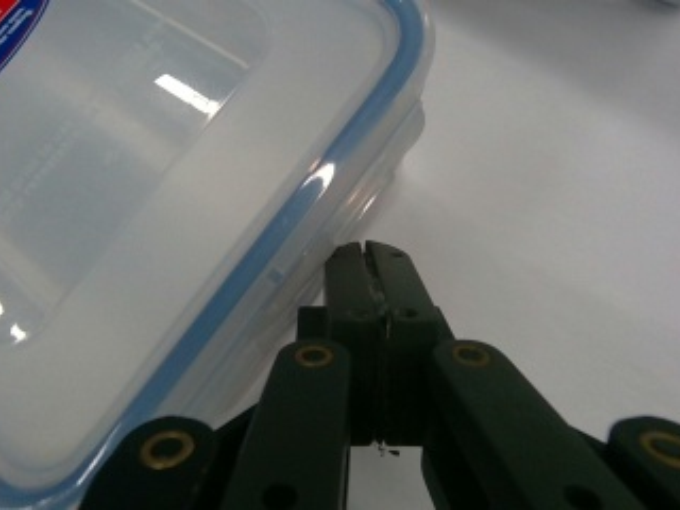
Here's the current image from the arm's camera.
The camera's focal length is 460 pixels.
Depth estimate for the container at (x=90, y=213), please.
About 17 cm
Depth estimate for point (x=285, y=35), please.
About 18 cm
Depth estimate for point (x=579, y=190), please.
About 15 cm
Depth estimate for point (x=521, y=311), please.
About 14 cm
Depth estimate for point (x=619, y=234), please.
About 14 cm
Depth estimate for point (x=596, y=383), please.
About 14 cm
